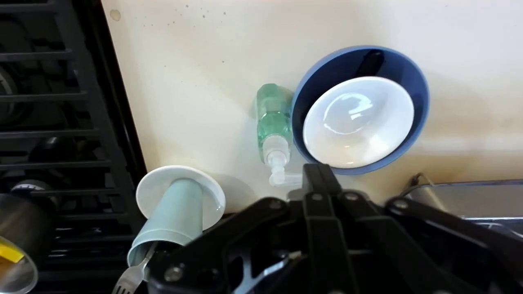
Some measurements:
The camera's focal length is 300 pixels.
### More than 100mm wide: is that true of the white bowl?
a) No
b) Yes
b

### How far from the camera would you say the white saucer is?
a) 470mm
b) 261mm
a

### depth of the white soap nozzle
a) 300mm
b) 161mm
a

